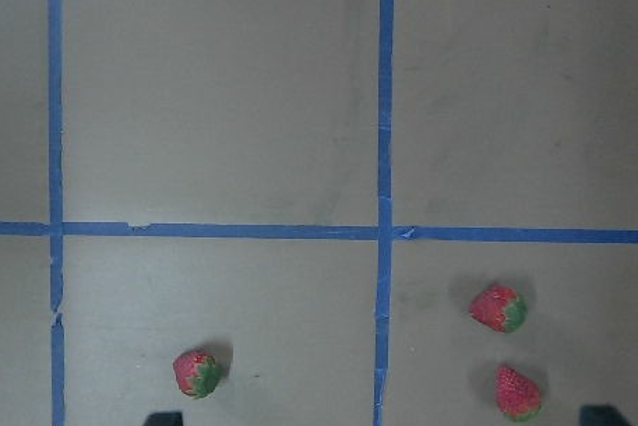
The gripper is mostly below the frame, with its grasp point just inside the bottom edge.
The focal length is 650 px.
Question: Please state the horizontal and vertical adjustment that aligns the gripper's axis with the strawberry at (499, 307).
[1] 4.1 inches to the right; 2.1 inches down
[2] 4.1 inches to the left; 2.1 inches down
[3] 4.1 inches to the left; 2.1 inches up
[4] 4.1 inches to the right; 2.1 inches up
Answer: [1]

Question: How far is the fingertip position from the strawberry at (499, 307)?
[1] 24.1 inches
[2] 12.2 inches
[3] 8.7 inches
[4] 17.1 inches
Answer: [2]

